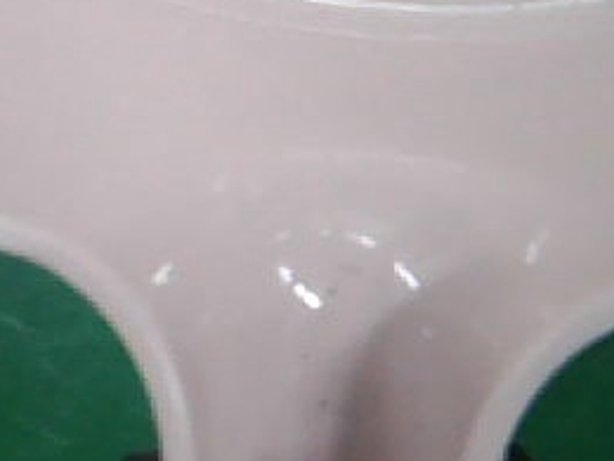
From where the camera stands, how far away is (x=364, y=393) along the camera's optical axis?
0.354 ft

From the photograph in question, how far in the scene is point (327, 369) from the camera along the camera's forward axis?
10.9 cm

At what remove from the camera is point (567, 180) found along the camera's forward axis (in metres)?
0.115

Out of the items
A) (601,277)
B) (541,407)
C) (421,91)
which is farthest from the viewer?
(541,407)

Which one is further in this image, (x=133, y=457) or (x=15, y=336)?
(x=15, y=336)

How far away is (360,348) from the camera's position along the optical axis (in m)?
0.109

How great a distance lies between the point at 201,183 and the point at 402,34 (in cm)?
4.1

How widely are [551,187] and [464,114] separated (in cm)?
1.6

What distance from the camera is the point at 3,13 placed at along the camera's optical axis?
141 millimetres

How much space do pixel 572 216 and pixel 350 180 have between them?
22 mm

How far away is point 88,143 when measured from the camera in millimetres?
120

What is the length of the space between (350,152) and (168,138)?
0.020m

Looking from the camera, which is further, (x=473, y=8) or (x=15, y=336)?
(x=15, y=336)

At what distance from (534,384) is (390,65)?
0.054 m

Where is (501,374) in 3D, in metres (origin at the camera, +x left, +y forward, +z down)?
(-0.017, 0.104, 0.013)

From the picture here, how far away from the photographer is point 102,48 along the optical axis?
141 mm

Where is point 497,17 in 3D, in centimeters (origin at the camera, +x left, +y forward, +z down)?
(-2.4, 14.9, -2.7)

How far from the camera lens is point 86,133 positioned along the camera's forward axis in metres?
0.121

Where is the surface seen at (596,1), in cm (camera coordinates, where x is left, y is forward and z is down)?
(-3.7, 14.8, -2.9)

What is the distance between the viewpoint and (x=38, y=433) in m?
0.206

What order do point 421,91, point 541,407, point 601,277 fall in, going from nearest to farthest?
point 601,277
point 421,91
point 541,407

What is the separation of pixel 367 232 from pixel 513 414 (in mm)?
23

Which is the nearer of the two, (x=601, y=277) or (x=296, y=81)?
(x=601, y=277)
